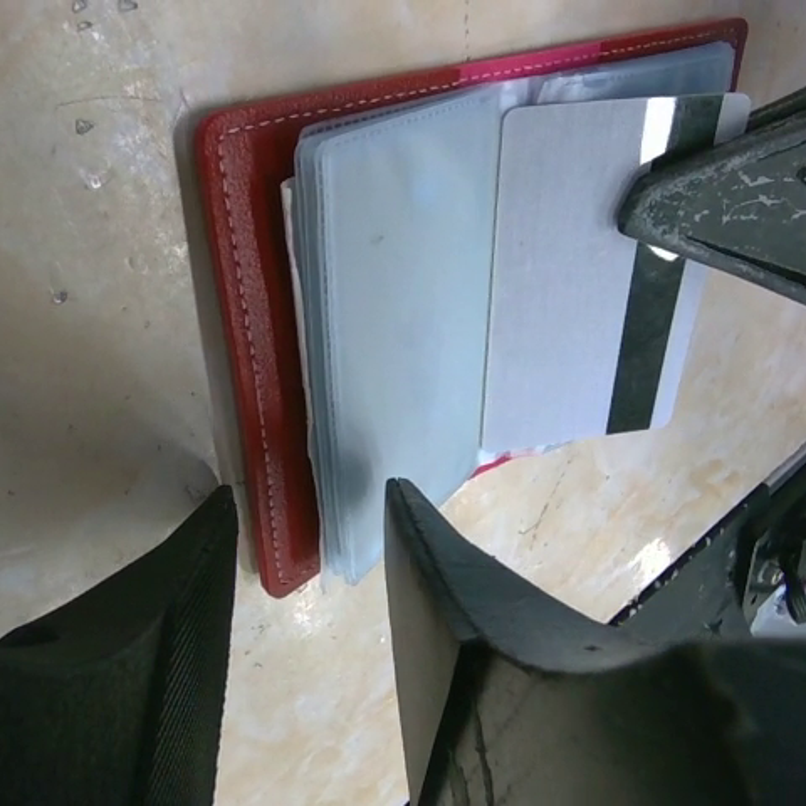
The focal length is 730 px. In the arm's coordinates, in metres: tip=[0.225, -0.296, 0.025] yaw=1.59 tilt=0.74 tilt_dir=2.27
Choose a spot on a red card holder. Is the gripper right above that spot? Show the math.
Red card holder: at (245, 143)
Spot straight below the gripper: (289, 478)
Error right in the picture ~ -0.010 m
Error up in the picture ~ 0.069 m
Picture right, in the arm's axes = (cos(yaw), sin(yaw)) = (cos(1.59), sin(1.59)) = (-0.019, 1.000)
Picture up, in the arm's axes = (-sin(yaw), cos(yaw)) = (-1.000, -0.019)
Move = error right * picture right + error up * picture up = -0.010 * (-0.019, 1.000) + 0.069 * (-1.000, -0.019) = (-0.069, -0.011) m
Target = tip + move = (0.225, -0.296) + (-0.069, -0.011) = (0.156, -0.307) m
Distance to move = sqrt((-0.069)**2 + (-0.011)**2) = 0.070 m
Lined up (within 0.02 m)? 0.070 >= 0.02, so no
